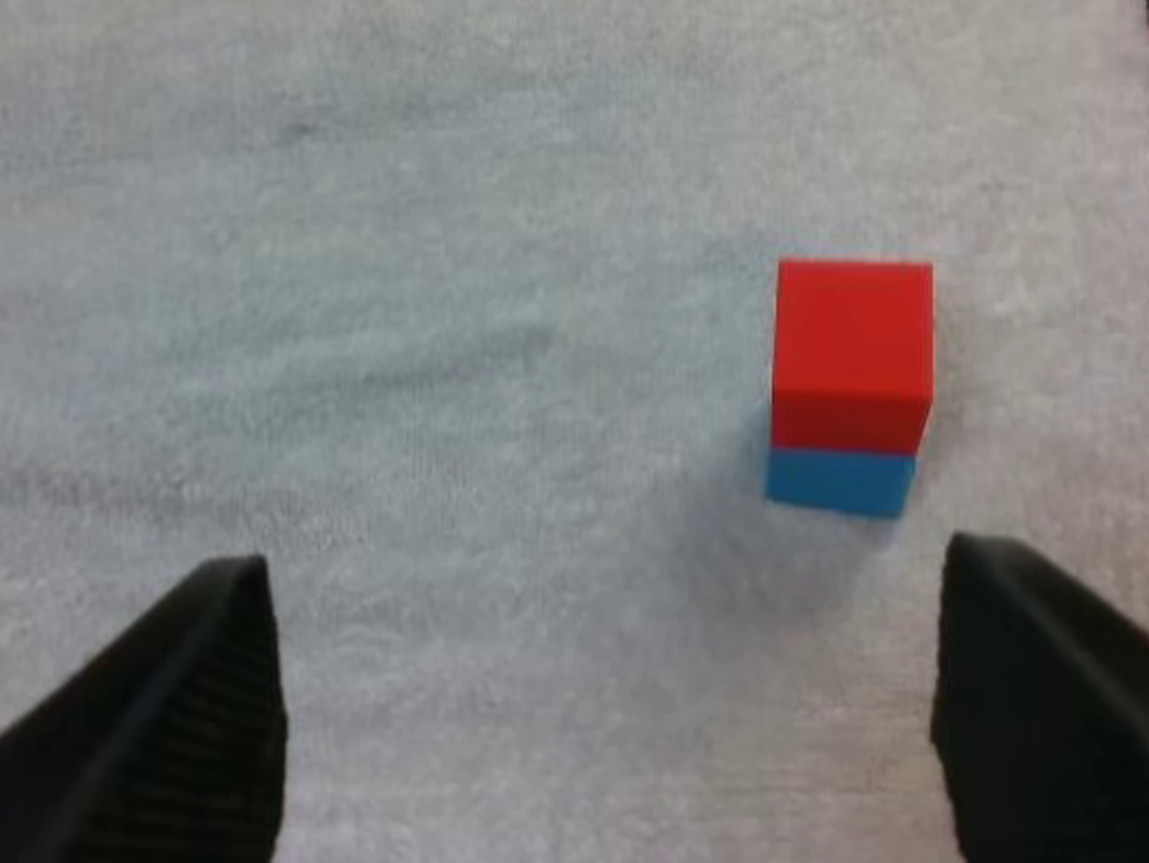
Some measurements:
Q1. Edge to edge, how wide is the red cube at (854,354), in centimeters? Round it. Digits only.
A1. 4

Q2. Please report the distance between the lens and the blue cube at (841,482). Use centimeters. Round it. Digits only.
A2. 38

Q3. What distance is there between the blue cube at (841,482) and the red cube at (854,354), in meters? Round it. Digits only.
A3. 0.06

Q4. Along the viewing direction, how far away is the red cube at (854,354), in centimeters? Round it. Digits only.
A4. 34

